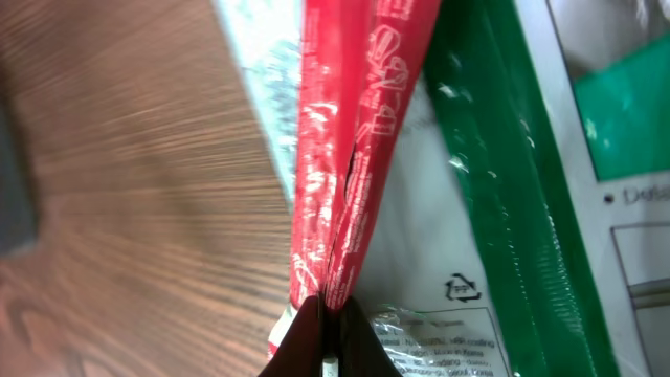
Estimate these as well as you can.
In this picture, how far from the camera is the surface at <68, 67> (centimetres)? 17.9cm.
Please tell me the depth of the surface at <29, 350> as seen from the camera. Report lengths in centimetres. 35.0cm.
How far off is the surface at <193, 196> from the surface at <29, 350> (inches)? 14.4in.
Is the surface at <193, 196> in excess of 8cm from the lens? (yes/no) Yes.
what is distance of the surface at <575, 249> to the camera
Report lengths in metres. 0.075m.
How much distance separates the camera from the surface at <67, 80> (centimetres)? 18.3cm.
